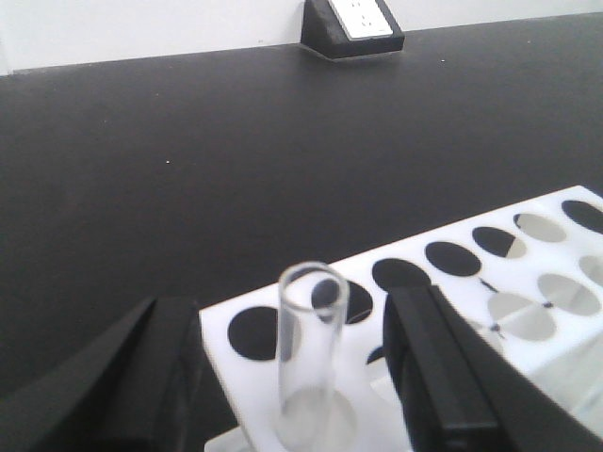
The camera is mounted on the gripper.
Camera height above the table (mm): 222
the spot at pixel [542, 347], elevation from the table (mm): 95
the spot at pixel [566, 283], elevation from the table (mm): 95
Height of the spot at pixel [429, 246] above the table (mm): 94
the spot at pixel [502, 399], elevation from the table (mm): 158
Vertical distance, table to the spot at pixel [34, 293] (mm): 0
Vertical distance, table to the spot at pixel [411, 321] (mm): 150
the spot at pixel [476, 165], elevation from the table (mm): 0
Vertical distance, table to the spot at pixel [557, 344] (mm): 95
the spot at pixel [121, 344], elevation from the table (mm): 148
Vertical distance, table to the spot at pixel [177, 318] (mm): 143
